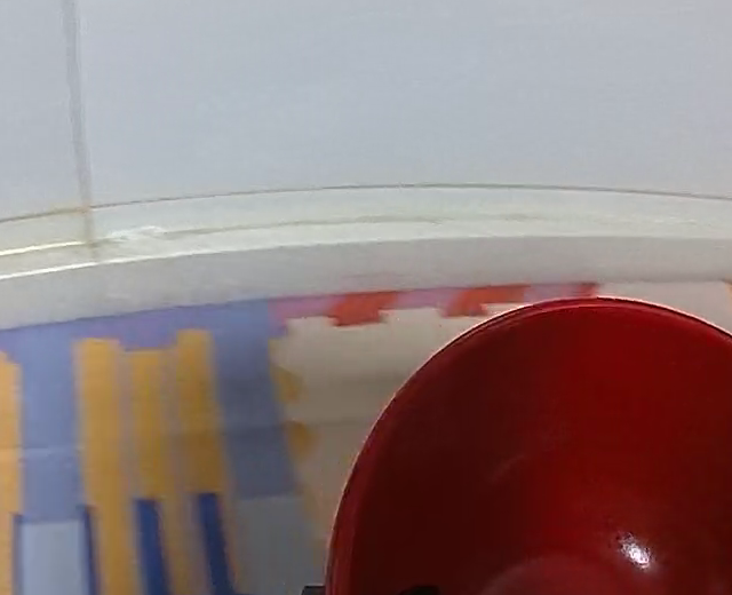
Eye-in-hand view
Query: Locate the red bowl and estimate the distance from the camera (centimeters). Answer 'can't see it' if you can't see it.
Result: (619,556), 14.4 centimetres
